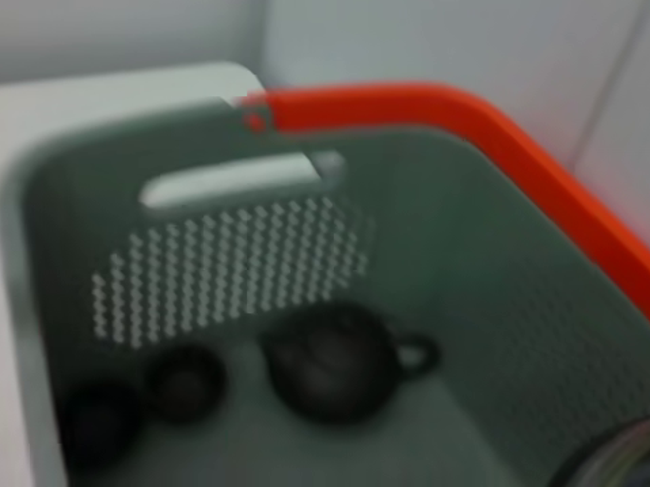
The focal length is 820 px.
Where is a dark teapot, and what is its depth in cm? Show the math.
Position in the image: (335, 365)
Endpoints: (284, 401), (384, 324)
Apparent span = sqrt((384 - 284)^2 + (401 - 324)^2) = 126 px
Physical span ≈ 7.3 cm
Distance = focal length * physical span / apparent span = 820 * 7.3 / 126 = 47.5 cm
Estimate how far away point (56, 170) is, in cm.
36.3
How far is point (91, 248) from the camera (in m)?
0.414
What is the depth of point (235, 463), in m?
0.459
